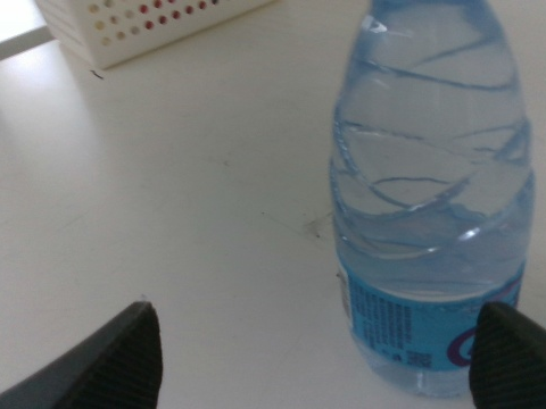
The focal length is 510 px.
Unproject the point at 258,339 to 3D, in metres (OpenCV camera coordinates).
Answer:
(-0.006, 0.060, 0.228)

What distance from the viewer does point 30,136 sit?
0.41 meters

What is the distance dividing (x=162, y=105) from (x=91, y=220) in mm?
148

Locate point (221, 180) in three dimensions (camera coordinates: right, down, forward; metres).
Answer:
(-0.033, -0.016, 0.331)

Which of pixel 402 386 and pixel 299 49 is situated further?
pixel 299 49

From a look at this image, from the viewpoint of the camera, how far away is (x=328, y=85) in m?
0.42

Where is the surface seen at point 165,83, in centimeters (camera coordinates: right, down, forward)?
(-9.6, -10.8, 46.2)

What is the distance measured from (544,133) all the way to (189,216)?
23.0cm

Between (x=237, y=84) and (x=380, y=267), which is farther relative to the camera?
(x=237, y=84)

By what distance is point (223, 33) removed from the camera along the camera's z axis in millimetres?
546

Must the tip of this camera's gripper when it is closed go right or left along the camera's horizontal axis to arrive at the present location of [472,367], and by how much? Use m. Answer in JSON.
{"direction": "right", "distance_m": 0.036}

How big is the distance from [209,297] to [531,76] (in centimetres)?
30.4

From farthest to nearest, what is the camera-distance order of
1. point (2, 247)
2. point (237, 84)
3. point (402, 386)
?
point (237, 84)
point (2, 247)
point (402, 386)

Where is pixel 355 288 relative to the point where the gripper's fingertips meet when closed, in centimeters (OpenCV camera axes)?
(1.8, -0.5, 5.2)

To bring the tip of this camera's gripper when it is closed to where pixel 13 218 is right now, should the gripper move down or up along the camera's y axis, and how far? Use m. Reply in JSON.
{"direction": "up", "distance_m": 0.024}

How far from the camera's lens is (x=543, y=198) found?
27.9 cm

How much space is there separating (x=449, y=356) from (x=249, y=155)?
21.3 cm

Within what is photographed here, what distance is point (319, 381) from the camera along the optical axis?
0.21 m

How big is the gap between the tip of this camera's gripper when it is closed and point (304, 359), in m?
0.10

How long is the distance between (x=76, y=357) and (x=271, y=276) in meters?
0.17

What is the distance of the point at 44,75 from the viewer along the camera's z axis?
50.7cm

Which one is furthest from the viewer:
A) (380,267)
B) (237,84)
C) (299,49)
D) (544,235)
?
(299,49)

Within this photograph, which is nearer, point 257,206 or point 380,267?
point 380,267

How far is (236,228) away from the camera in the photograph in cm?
29.0

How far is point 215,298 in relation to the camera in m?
0.25

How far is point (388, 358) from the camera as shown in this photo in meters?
0.18

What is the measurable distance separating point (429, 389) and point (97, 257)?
187 millimetres
